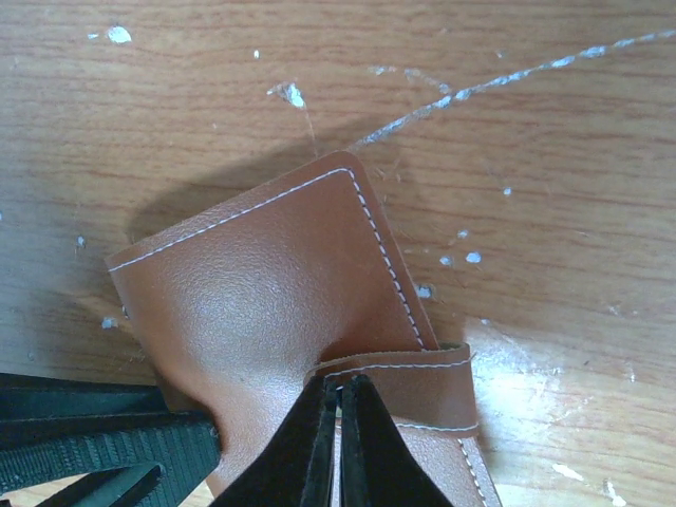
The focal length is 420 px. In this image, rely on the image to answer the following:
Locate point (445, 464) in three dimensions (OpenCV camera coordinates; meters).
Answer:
(0.027, 0.054, 0.104)

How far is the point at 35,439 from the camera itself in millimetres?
87

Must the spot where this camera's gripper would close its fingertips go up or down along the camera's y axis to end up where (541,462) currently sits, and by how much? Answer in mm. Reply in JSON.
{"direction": "down", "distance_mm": 24}

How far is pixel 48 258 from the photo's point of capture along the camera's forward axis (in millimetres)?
130

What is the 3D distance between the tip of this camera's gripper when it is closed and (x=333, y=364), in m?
0.007

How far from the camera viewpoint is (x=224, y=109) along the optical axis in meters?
0.104

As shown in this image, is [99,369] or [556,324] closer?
[556,324]

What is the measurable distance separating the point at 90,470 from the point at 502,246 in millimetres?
107

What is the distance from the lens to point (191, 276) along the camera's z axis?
0.102m

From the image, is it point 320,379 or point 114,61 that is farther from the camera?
point 114,61

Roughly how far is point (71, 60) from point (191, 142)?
0.132 feet

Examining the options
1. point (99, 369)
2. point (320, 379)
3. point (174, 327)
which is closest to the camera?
point (320, 379)

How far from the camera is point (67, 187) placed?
4.77 inches

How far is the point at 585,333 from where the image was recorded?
9.9cm

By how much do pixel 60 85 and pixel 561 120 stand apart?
12.8cm

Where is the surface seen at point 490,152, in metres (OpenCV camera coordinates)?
(0.034, -0.022, 0.092)

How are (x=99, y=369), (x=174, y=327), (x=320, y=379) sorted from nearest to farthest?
(x=320, y=379) < (x=174, y=327) < (x=99, y=369)

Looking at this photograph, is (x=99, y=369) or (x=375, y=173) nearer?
(x=375, y=173)

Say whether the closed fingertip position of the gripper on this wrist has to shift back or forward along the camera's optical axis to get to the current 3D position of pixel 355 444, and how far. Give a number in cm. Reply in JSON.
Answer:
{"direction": "back", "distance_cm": 3.4}

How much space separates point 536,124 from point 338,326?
0.207 feet

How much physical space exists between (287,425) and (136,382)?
0.093 meters

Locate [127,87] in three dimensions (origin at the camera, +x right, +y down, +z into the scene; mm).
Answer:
(-56, -43, 108)

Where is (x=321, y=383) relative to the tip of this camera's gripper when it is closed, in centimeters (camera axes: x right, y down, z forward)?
(-0.5, -0.6, -1.2)

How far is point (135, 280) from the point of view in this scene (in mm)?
106

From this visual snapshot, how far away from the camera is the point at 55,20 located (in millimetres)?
107

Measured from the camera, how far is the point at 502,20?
8.5 centimetres

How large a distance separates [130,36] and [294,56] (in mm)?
44
